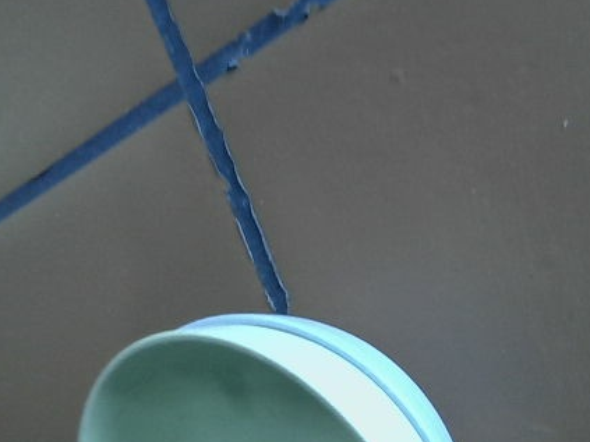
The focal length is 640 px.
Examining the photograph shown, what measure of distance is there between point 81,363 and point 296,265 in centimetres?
12.7

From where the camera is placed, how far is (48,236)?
0.315 metres

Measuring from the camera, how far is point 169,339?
207 millimetres

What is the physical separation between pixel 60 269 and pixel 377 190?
0.540ft

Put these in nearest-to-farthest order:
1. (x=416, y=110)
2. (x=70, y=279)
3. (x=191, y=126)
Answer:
(x=416, y=110) → (x=191, y=126) → (x=70, y=279)

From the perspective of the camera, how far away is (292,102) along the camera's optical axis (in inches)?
9.90

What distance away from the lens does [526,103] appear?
0.698 ft

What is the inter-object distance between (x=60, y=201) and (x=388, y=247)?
0.536 feet

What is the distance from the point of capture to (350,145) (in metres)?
0.242

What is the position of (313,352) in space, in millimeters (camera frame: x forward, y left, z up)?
(209, -6, -43)

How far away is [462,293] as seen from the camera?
22.7 cm

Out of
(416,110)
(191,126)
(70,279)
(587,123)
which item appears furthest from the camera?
(70,279)

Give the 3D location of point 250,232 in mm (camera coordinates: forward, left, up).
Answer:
(265, 18, -5)

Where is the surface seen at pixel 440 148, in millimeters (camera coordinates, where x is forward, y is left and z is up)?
(227, -51, 26)

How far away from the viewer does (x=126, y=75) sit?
0.942ft

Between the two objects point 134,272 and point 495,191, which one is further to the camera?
point 134,272

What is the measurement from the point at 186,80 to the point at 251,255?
7.9 centimetres

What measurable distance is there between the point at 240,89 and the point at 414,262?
0.323ft

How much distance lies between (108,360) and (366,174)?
0.155 metres

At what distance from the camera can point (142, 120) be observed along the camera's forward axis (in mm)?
285

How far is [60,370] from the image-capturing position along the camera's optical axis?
31.8cm

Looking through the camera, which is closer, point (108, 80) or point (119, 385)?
point (119, 385)
